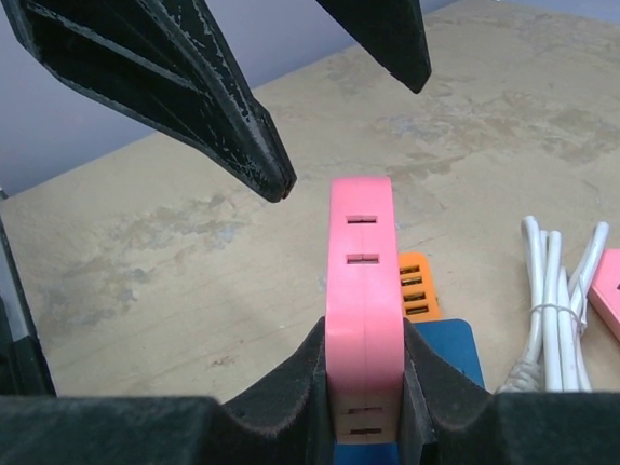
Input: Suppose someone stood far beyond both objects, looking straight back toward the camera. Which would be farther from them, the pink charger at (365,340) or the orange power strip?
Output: the pink charger
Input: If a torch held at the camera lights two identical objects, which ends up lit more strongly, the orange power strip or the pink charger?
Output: the pink charger
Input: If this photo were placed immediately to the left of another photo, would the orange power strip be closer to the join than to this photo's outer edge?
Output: yes
